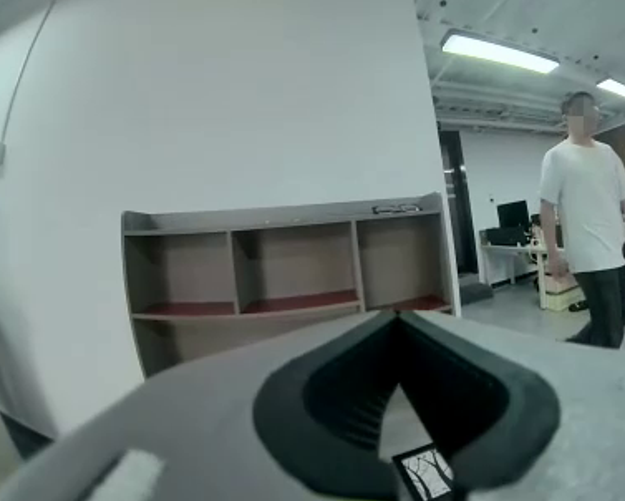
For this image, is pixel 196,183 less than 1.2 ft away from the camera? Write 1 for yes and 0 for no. 0
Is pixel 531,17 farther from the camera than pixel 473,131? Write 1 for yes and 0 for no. 0
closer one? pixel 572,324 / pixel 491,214 pixel 572,324
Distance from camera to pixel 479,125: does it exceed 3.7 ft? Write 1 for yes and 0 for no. 1
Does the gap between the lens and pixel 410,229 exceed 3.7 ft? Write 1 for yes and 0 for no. 0
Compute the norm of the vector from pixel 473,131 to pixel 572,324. 10.0 ft
